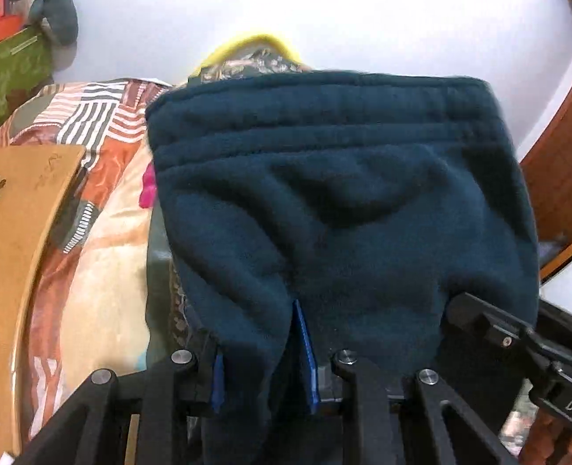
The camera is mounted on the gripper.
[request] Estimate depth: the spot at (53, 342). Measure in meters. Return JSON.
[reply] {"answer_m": 0.203}
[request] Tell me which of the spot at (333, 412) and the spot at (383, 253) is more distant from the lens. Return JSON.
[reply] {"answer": "spot at (383, 253)"}
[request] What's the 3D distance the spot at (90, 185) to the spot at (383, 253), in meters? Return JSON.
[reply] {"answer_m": 0.479}
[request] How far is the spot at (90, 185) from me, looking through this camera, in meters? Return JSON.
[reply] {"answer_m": 0.382}
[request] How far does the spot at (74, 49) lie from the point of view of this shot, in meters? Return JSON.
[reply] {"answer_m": 0.724}
